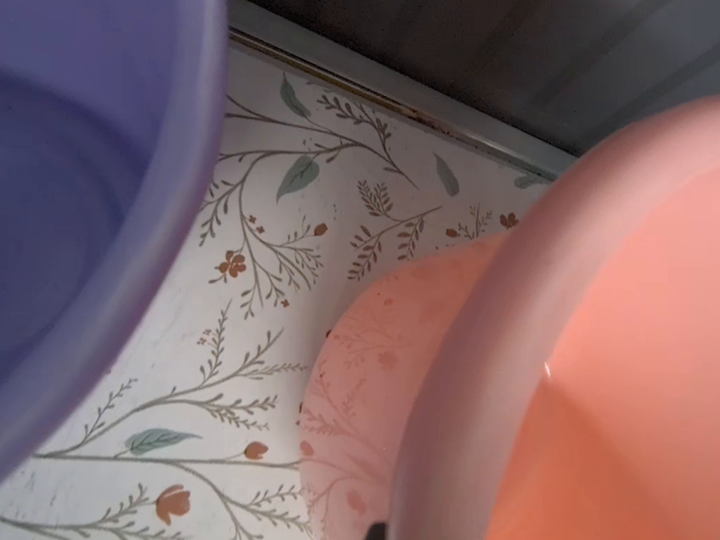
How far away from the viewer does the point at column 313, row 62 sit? Its depth is about 31.6 centimeters.
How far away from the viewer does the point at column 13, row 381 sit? Its depth is about 8.0 centimeters.
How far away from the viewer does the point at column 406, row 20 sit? Its depth is about 30.7 centimeters.
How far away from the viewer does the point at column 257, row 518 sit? Its depth is about 24.9 centimeters.
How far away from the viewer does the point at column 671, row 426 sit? Its depth is about 17.3 centimeters.
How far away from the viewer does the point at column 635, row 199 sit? Its depth is about 7.2 centimeters.
